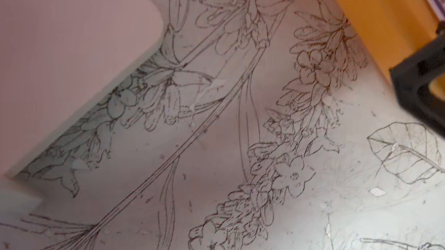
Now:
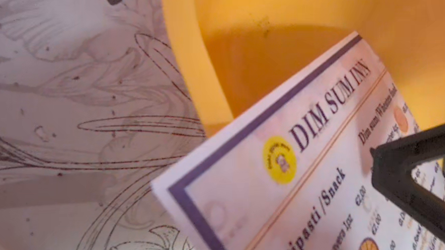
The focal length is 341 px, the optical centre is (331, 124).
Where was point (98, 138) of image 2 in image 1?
out of view
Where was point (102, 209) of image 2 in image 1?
out of view
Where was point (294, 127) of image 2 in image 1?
out of view
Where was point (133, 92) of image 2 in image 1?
out of view
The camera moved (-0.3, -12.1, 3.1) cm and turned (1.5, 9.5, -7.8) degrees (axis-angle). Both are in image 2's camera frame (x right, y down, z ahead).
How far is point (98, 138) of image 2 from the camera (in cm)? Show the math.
Same point in image 1: out of view, so can't triangulate
Estimated depth ≈ 14.0 cm
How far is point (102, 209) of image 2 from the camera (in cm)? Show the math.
Same point in image 1: out of view, so can't triangulate
Estimated depth ≈ 13.8 cm
